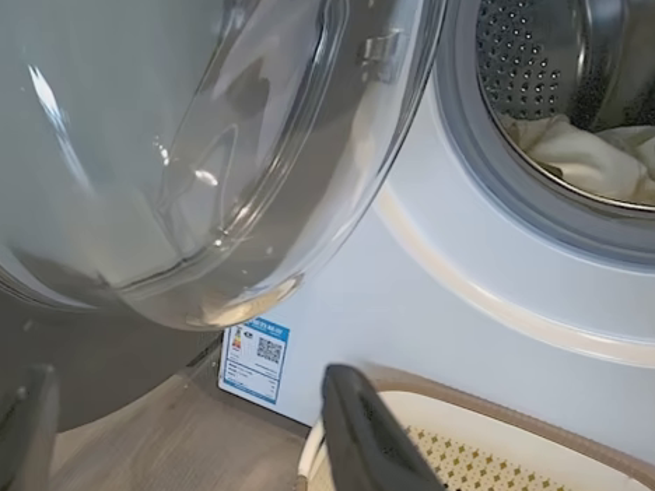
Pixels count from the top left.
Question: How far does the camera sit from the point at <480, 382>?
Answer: Around 63.8 cm.

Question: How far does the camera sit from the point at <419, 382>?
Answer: Around 66.5 cm.

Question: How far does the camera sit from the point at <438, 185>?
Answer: Around 58.2 cm.

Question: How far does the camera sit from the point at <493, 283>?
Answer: Around 60.5 cm.

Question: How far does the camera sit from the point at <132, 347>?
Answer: Around 40.7 cm.

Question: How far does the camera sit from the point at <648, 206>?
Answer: Around 57.4 cm.

